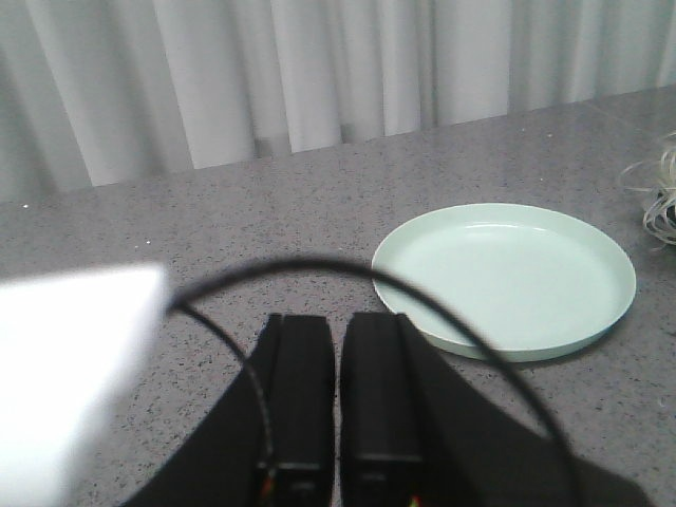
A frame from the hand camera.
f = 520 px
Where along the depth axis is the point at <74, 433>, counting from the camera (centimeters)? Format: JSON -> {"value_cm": 32.4}
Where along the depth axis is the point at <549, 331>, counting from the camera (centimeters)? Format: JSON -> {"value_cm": 34.3}
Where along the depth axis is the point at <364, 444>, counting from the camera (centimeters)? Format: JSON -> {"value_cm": 7.9}
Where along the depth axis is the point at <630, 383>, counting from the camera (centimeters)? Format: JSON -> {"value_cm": 30.3}
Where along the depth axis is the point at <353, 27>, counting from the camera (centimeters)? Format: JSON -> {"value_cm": 66.5}
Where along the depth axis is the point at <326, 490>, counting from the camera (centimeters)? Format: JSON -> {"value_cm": 7.3}
